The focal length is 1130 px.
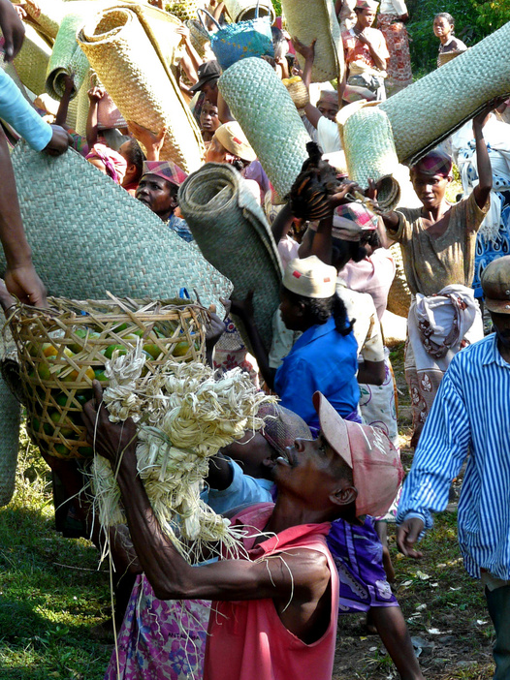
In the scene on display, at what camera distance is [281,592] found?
8.12ft

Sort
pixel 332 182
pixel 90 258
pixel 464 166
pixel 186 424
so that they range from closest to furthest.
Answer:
pixel 186 424 < pixel 90 258 < pixel 332 182 < pixel 464 166

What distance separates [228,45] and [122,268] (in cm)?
546

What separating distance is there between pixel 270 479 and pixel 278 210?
8.58 feet

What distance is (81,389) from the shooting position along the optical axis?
7.29 feet

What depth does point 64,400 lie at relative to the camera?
2250 mm

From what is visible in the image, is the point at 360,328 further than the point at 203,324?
Yes

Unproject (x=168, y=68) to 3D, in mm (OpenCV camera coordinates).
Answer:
(-501, -1570, 6511)

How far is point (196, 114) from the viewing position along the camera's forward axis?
811 centimetres

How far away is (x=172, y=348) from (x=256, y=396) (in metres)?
0.26

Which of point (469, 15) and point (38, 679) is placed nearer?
point (38, 679)

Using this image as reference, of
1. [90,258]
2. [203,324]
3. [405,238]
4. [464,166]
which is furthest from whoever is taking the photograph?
[464,166]

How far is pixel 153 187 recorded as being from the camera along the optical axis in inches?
217

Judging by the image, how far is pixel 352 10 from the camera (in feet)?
44.2

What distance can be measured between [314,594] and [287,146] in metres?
3.20

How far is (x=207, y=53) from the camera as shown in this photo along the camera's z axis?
9.59 m

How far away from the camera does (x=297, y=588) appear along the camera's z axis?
2481 millimetres

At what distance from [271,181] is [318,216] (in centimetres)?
93

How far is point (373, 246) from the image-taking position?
214 inches

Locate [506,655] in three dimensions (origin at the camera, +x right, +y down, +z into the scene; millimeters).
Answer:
(866, 1086, 3855)

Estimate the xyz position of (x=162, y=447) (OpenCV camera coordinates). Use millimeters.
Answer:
(-175, 203, 2130)

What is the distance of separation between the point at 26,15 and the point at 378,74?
4.81 meters

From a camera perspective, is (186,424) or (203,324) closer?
(186,424)
